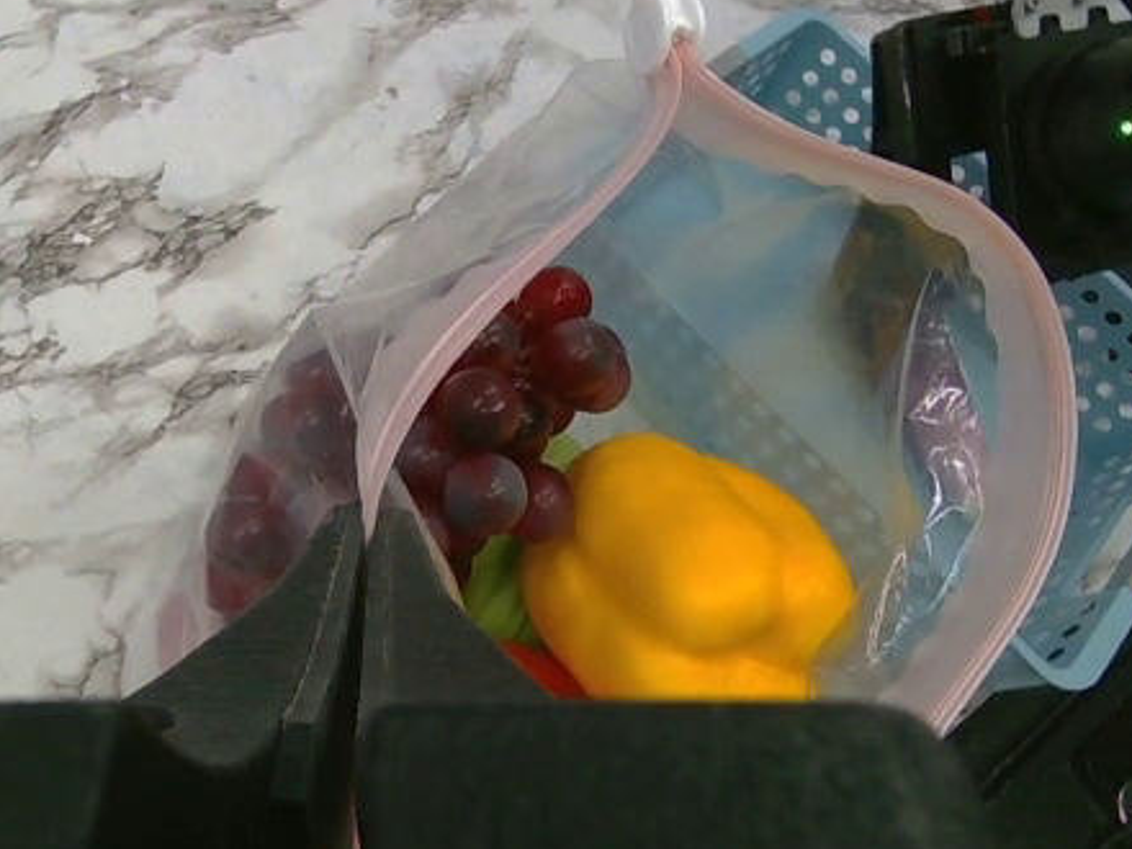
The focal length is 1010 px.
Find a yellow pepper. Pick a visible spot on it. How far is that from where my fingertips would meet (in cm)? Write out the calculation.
Where the fingertips would meet: pixel (371, 531), depth ~ 14.9 cm
Yellow pepper: pixel (698, 585), depth ~ 22.8 cm
Ahead = object depth - fingertip depth = 22.8 - 14.9 = 7.9 cm
Right of the fingertips ~ 7.0 cm
Down from the fingertips ~ 2.2 cm
Straight-line distance = sqrt(ahead**2 + right**2 + down**2) = sqrt(7.9**2 + 7.0**2 + 2.2**2) = 10.8 cm
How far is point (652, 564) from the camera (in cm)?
23.8
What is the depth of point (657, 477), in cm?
25.5
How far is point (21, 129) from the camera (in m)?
0.48
